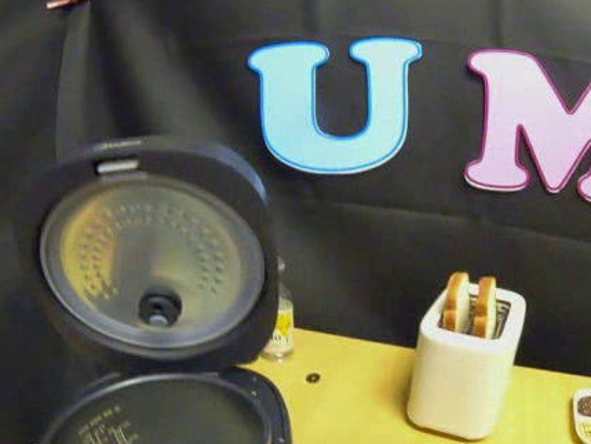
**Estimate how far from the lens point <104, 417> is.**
37.4 cm from the camera.

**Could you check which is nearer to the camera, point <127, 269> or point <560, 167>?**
Point <127, 269> sits closer.

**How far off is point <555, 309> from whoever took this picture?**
Its depth is about 71.7 cm.

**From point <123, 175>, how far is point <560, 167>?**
I get 70.8 cm.

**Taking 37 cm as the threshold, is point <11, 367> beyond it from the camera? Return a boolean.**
true

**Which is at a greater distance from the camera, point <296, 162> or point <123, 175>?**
Point <296, 162> sits farther back.

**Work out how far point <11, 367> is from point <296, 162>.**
It's about 82.8 cm.

